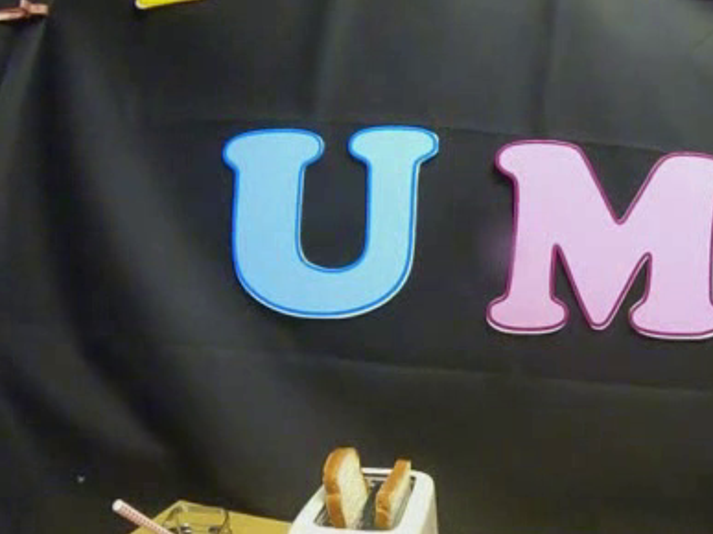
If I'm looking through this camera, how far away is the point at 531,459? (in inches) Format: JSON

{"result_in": 31.0}

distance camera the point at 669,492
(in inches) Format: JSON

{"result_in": 29.1}

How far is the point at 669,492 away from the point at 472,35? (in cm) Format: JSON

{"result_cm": 84.5}

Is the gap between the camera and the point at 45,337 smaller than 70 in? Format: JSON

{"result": true}

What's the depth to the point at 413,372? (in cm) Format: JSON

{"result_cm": 82.7}

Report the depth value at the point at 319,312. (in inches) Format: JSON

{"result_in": 33.8}

